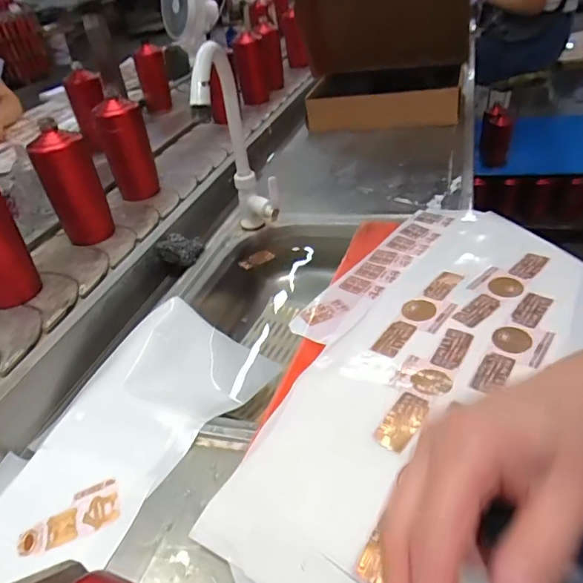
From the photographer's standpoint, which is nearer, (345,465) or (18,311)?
(345,465)

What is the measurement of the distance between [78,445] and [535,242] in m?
0.61

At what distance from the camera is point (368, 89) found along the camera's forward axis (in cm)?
137.4

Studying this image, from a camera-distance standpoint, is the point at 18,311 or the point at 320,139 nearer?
the point at 18,311

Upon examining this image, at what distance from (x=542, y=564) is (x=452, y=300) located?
0.42m

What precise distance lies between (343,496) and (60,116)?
5.360 ft

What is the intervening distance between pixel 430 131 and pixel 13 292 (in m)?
0.91

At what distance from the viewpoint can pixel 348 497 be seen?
0.38 metres

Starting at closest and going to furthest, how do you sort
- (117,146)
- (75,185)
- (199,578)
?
(199,578) < (75,185) < (117,146)

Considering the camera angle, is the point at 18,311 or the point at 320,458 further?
the point at 18,311

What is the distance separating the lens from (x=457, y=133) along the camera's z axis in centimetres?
110.5

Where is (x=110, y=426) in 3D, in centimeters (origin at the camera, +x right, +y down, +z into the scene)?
(-18.6, 13.9, 49.7)

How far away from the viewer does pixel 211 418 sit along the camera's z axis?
1.635 ft

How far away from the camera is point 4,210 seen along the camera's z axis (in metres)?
0.64

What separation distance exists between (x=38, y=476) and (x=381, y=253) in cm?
48.9

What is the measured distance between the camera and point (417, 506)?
190 millimetres

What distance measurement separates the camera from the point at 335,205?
85.7 cm

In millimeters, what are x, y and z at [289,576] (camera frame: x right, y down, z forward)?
(-1, 207, 351)

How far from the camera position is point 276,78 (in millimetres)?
1444

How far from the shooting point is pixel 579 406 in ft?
0.66

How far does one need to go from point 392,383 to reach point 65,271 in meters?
0.54

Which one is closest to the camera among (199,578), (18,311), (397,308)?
(199,578)

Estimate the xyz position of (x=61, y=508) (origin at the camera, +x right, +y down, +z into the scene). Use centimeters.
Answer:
(-21.2, 19.9, 44.4)
